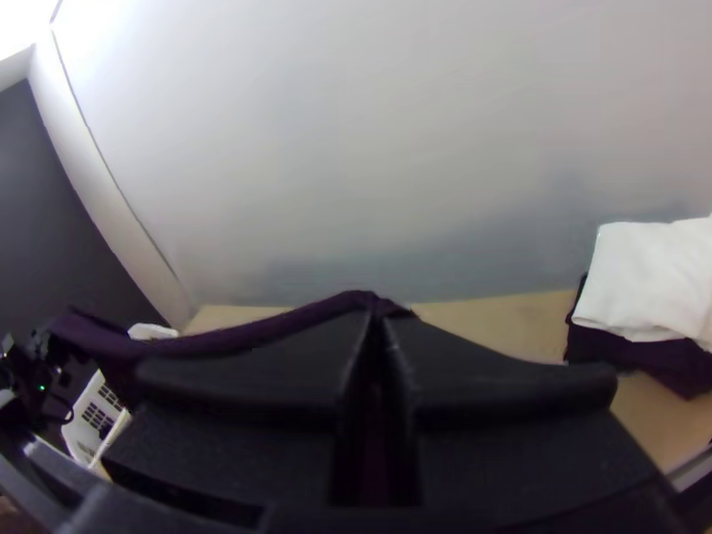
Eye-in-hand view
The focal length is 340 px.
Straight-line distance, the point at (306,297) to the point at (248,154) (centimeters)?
approx 44.1 centimeters

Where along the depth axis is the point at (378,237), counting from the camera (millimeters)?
Its depth is about 732 millimeters.

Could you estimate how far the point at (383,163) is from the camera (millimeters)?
That's 609 millimeters.

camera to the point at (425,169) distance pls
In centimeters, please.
Roughly 58.5 centimeters.

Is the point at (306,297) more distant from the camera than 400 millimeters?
Yes

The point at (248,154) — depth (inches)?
Estimated at 27.9 inches.

